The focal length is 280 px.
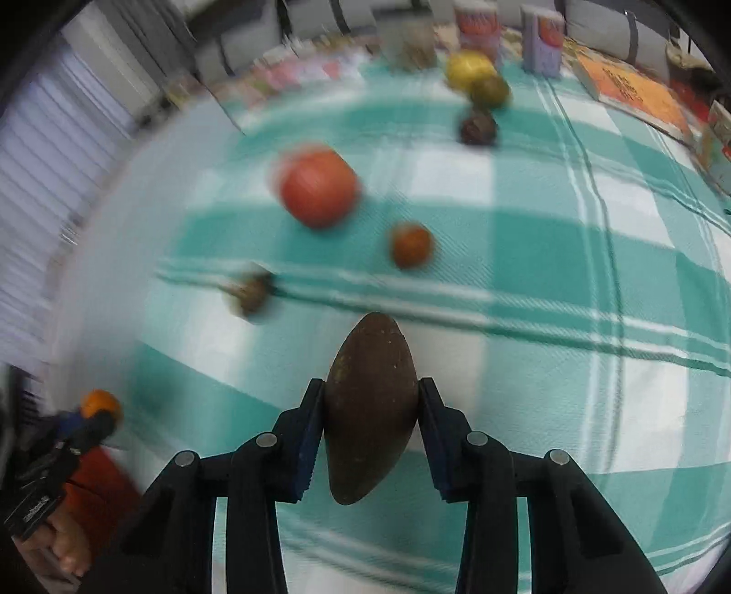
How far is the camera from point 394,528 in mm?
131

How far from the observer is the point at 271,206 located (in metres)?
0.246

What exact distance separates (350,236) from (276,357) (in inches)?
4.12

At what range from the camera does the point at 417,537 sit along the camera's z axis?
125 mm

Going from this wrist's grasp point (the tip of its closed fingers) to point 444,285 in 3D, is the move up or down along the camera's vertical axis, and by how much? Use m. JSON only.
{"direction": "up", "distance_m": 0.055}

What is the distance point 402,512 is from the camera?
5.26 inches

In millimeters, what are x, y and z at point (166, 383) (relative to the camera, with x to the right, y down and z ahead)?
(-195, 66, 213)

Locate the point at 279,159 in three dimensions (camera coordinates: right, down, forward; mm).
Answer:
(-104, -178, 276)

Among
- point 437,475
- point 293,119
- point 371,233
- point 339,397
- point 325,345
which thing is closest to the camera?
point 437,475

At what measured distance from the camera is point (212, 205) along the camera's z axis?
28.4 cm

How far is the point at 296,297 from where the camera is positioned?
0.201 m

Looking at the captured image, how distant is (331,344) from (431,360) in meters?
0.065

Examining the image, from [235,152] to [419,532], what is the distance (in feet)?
1.528

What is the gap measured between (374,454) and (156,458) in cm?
24.6

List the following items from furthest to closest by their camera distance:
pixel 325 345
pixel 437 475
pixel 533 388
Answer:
pixel 325 345
pixel 533 388
pixel 437 475

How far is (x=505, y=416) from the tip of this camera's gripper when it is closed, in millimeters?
80

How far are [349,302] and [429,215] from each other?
0.285 feet

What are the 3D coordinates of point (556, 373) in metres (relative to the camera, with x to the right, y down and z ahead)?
(0.111, 0.035, 0.138)

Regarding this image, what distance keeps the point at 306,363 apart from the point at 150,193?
0.286 metres

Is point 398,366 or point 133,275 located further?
point 133,275

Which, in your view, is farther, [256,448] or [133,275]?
[133,275]

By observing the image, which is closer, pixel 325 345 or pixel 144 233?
pixel 325 345

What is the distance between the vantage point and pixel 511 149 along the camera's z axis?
0.200 metres

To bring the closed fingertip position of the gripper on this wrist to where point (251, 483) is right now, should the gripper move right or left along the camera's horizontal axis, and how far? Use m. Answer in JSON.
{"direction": "left", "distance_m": 0.032}

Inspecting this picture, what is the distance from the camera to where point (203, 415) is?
0.189 meters

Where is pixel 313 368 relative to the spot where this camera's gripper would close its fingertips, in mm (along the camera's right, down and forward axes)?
(-38, -1, 49)

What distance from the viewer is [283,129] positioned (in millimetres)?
304
